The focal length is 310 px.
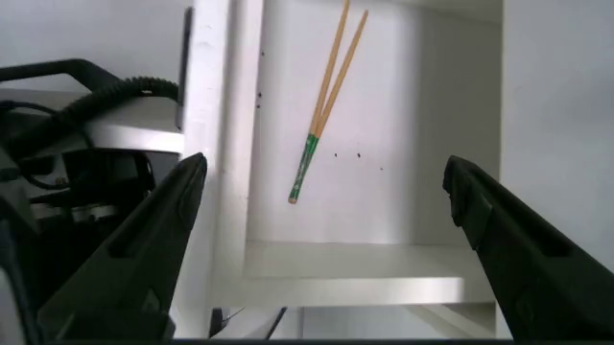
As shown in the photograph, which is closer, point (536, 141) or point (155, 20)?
point (536, 141)

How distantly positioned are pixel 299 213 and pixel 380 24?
0.24m

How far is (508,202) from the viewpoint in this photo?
0.09m

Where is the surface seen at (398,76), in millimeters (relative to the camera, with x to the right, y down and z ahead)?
(110, -112, 361)

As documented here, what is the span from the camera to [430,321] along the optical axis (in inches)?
9.35

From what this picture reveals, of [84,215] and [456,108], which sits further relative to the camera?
[84,215]

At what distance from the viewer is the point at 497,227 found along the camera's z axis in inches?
3.56

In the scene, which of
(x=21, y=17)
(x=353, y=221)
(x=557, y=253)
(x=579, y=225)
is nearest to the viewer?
(x=557, y=253)

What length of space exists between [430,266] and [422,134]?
0.17 meters

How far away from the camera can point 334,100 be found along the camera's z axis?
1.136 feet

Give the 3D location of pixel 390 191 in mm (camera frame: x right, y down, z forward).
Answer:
(98, 21, 353)

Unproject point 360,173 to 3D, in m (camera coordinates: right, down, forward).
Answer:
(0.062, 0.002, 0.349)

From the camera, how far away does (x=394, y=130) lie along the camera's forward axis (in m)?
0.36

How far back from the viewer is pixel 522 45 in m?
0.17

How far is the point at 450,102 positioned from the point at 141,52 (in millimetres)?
632

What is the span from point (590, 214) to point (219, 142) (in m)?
0.17

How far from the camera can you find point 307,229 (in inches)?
13.22

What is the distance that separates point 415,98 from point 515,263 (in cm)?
31.2

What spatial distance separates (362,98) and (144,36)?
56.3 centimetres

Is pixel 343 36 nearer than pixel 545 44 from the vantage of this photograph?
No

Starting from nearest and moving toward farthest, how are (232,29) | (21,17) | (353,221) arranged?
(232,29)
(353,221)
(21,17)

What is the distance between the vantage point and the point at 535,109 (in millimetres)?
164

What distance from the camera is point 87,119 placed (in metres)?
0.42
